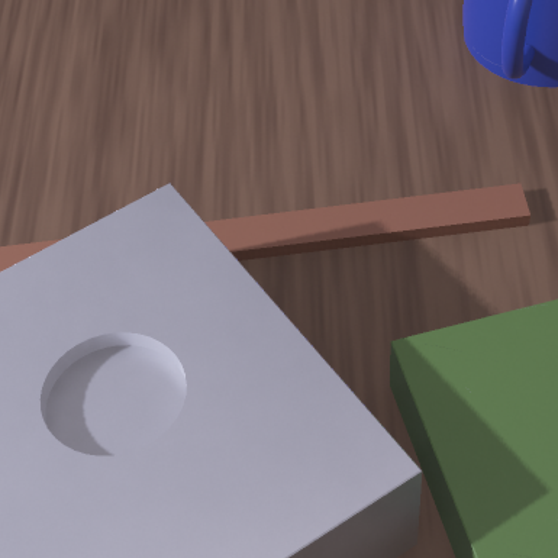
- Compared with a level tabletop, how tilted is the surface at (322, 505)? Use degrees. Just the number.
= 0
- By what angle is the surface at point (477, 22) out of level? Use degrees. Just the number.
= 87
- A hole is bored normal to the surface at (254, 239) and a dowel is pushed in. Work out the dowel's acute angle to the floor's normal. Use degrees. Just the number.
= 0
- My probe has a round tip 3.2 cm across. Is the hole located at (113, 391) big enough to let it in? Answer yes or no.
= yes
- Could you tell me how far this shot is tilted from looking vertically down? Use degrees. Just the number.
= 39
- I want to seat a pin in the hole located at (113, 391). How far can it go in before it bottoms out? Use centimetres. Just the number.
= 0.8
